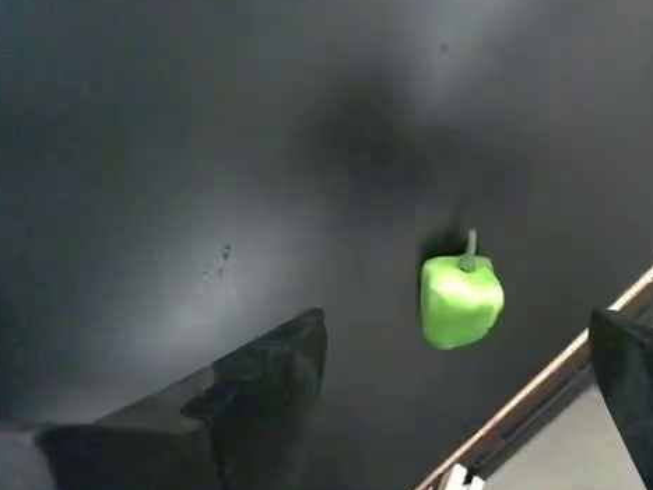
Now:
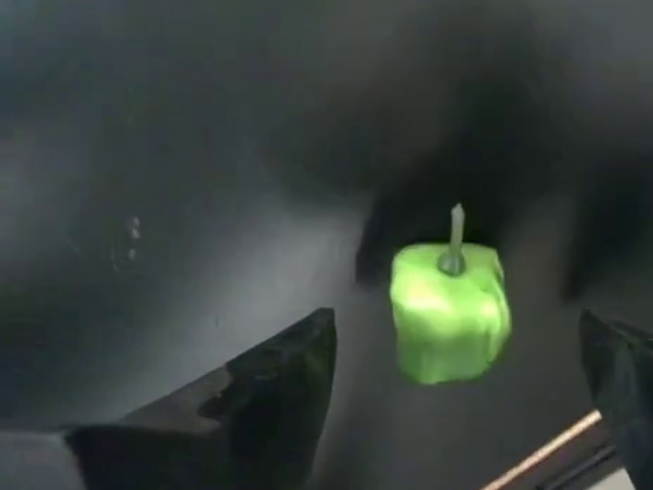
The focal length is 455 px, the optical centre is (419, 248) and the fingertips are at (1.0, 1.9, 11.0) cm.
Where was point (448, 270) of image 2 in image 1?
[465, 269]
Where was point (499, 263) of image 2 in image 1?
[495, 261]
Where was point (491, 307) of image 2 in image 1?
[493, 290]
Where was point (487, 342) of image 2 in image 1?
[489, 315]
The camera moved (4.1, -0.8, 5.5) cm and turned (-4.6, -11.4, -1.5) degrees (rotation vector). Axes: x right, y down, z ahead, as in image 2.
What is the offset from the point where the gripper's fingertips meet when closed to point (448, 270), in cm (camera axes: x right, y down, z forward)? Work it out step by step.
Same point in image 1: (465, 269)
Lens distortion: small
Without the rotation = (465, 269) rotated by (4.6, 11.4, 1.5) degrees = (559, 235)
Disparity in x = 559 − 448 = 111 px
Pixels from centre = 559 − 419 = 140 px
Depth = (focal length × move right − pixels from centre × move ahead) ÷ disparity = (455 × 4.1 − 140 × 5.5) ÷ 111 = (1865.5 − 770) ÷ 111 = 1095.5 ÷ 111 = 9.9 cm
Right of the camera = (x − centre x) × depth ÷ focal length = (448 − 419) × 9.9 ÷ 455 = 0.6 cm
Down from the camera = (y − centre y) × depth ÷ focal length = (270 − 248) × 9.9 ÷ 455 = 0.5 cm
Offset = (right, down, depth) − fingertips = (0.6, 0.5, 9.9) − (1.0, 1.9, 11.0) = (-0.4, -1.4, -1.1) cm
Would closing now pinch that exact spot? maybe
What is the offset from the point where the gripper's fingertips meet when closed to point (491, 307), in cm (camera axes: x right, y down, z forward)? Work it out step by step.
Same point in image 1: (493, 290)
Lens distortion: small
Without the rotation = (493, 290) rotated by (4.6, 11.4, 1.5) degrees = (589, 258)
Disparity in x = 589 − 491 = 98 px
Pixels from centre = 589 − 419 = 170 px
Depth = (focal length × move right − pixels from centre × move ahead) ÷ disparity = (455 × 4.1 − 170 × 5.5) ÷ 98 = (1865.5 − 935) ÷ 98 = 930.5 ÷ 98 = 9.5 cm
Right of the camera = (x − centre x) × depth ÷ focal length = (491 − 419) × 9.5 ÷ 455 = 1.5 cm
Down from the camera = (y − centre y) × depth ÷ focal length = (307 − 248) × 9.5 ÷ 455 = 1.2 cm
Offset = (right, down, depth) − fingertips = (1.5, 1.2, 9.5) − (1.0, 1.9, 11.0) = (0.5, -0.7, -1.5) cm
Would closing now pinch that exact spot? maybe
